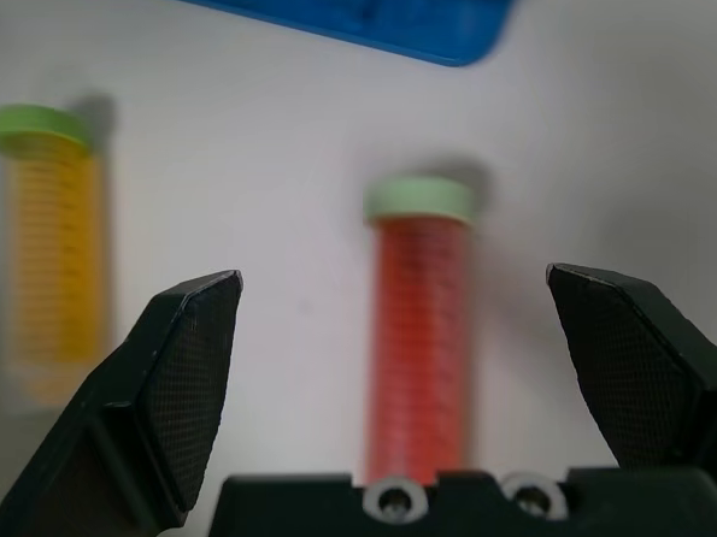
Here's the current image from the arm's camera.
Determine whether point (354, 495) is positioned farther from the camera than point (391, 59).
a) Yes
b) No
b
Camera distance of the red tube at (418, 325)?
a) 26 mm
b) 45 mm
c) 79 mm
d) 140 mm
d
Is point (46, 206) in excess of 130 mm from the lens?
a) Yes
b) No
a
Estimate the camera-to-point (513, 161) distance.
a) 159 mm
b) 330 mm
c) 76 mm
a
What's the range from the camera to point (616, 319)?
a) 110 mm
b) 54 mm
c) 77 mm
c
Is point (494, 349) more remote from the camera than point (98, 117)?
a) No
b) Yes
a
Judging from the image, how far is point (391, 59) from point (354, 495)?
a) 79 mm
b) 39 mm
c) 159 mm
c
